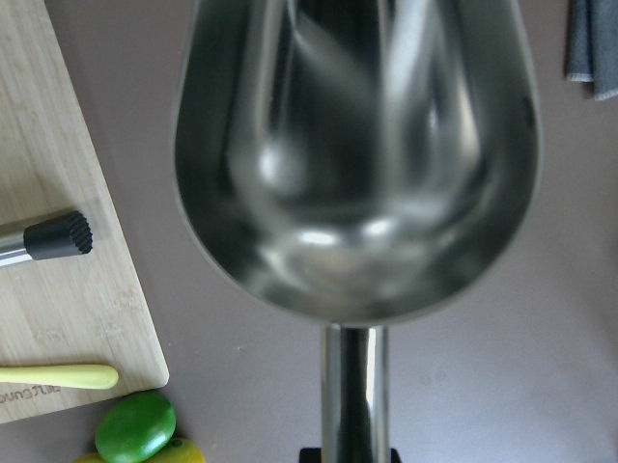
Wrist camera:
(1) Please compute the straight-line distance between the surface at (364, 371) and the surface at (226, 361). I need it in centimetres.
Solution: 33.9
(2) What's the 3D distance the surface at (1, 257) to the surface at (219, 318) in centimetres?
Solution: 16.9
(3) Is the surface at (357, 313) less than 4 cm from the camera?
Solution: no
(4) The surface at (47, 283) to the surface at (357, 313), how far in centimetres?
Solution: 32.6
